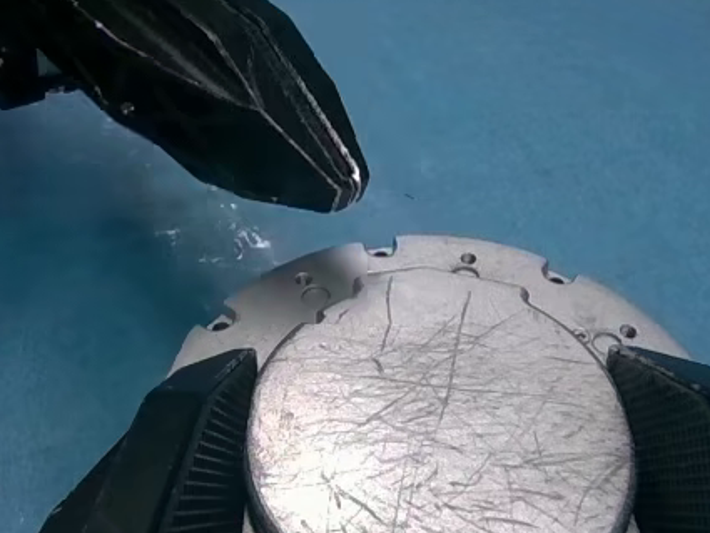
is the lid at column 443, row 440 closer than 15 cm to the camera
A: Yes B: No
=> A
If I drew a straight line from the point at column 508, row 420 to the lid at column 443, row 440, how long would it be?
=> 1.0 cm
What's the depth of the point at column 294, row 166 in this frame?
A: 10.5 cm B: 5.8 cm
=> A
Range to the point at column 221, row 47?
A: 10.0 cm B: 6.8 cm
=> A
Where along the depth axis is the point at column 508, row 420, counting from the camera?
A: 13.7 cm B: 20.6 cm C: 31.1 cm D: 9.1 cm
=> D
